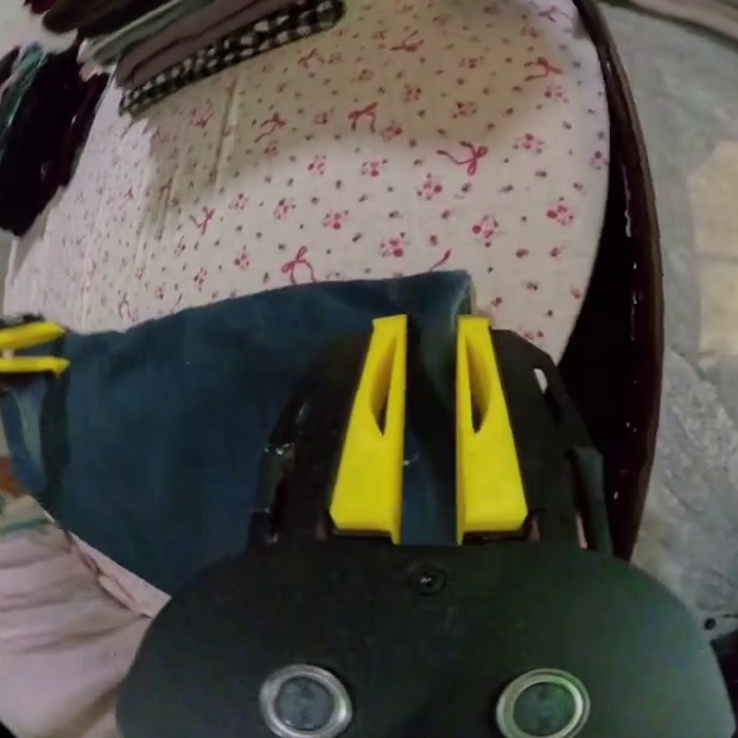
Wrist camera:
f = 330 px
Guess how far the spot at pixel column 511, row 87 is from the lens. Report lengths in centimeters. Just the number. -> 18.0
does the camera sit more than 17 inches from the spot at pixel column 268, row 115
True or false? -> False.
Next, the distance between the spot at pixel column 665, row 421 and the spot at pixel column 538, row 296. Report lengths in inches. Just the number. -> 4.2
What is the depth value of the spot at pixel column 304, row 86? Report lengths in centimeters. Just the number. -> 24.6
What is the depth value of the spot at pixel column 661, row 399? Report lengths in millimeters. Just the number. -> 131
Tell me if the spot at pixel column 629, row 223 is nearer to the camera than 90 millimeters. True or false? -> False.
